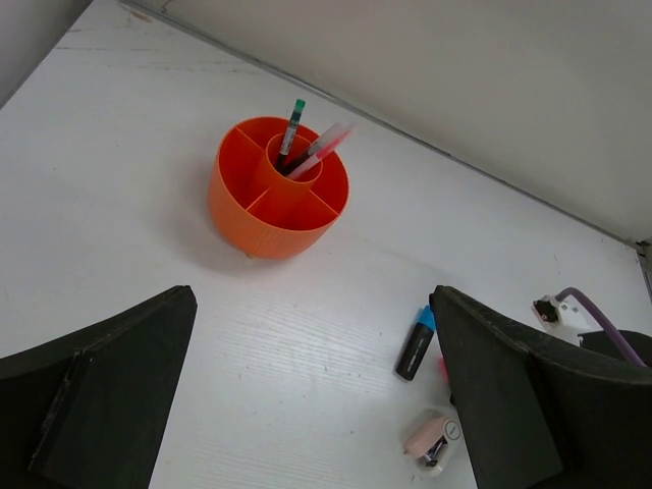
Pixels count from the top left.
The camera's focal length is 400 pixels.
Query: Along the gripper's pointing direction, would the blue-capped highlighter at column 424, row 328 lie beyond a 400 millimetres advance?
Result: no
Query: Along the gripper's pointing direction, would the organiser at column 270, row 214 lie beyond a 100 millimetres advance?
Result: yes
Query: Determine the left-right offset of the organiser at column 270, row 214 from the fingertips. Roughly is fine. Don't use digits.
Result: left: fifty-eight millimetres
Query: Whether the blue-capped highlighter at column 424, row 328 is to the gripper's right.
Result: yes
